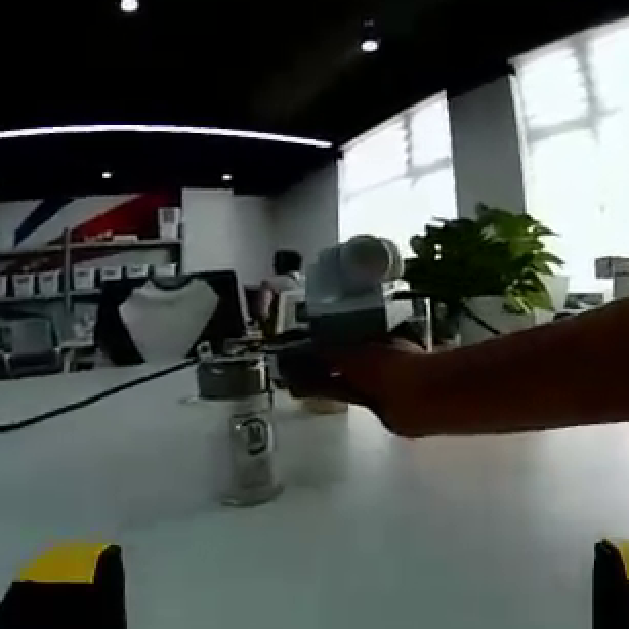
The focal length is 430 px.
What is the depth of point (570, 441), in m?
0.33
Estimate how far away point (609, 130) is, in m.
2.00
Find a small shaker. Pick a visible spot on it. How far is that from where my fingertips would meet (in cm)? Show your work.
Where the fingertips would meet: pixel (355, 528), depth ≈ 12.4 cm
Small shaker: pixel (232, 382), depth ≈ 23.3 cm
Forward = object depth - fingertip depth = 23.3 - 12.4 = 10.9 cm
Right of the fingertips ≈ -7.1 cm
Down from the fingertips ≈ -3.9 cm
Distance = sqrt(forward^2 + right^2 + down^2) = sqrt(10.9^2 + (-7.1)^2 + (-3.9)^2) = 13.6 cm
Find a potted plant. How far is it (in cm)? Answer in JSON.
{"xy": [482, 265], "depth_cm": 98.1}
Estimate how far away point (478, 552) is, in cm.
18.1
